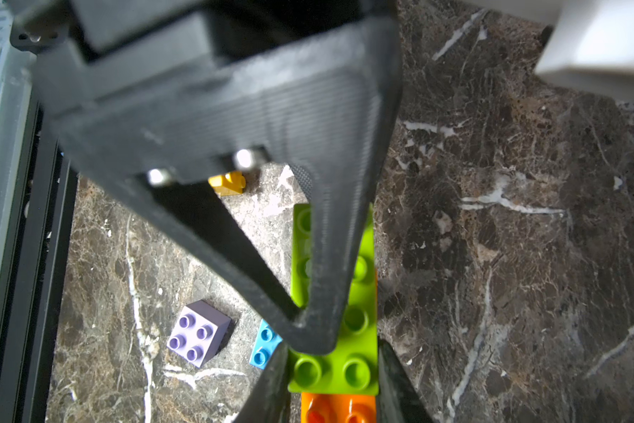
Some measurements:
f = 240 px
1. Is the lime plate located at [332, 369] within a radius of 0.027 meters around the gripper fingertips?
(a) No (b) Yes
(b)
